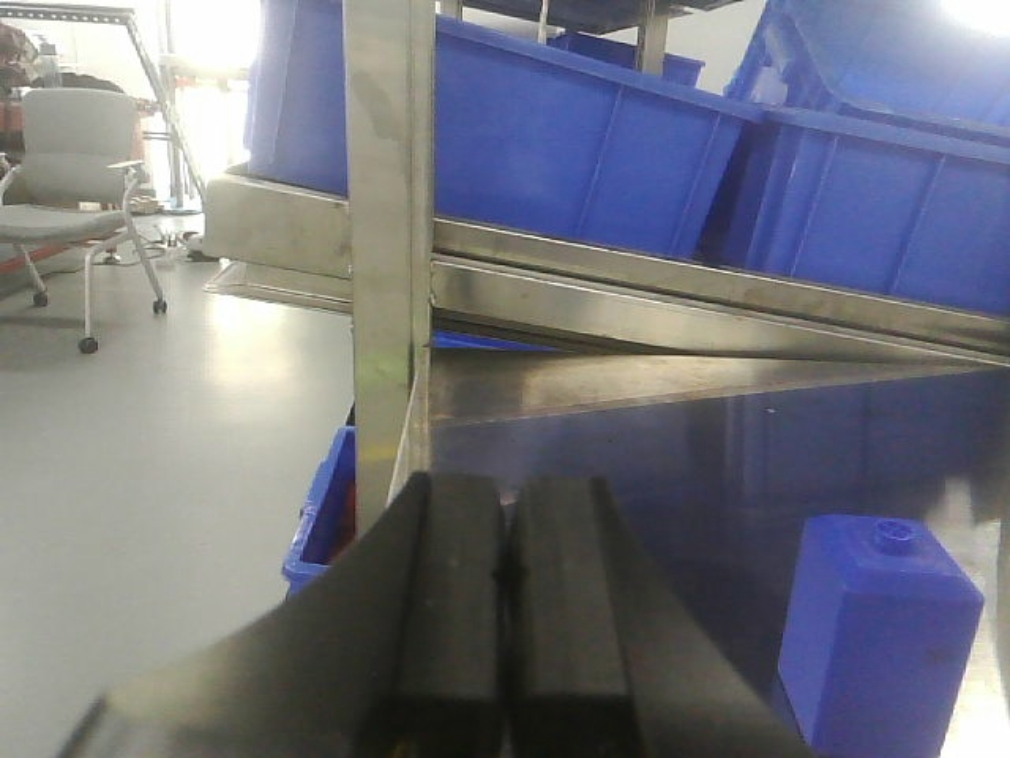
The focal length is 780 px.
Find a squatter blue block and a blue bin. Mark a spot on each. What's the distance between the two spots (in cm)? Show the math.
Squatter blue block: pixel (886, 611), depth ≈ 25.0 cm
Blue bin: pixel (857, 204), depth ≈ 70.7 cm
Difference across the image ≈ 29.6 cm
Depth difference = 70.7 - 25.0 = 45.7 cm
Total distance = √(difference across the image² + depth difference²) = √(29.6² + 45.7²) = 54.4 cm
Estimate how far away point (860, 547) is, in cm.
26.6
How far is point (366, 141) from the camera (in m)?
0.585
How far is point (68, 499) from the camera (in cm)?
176.9
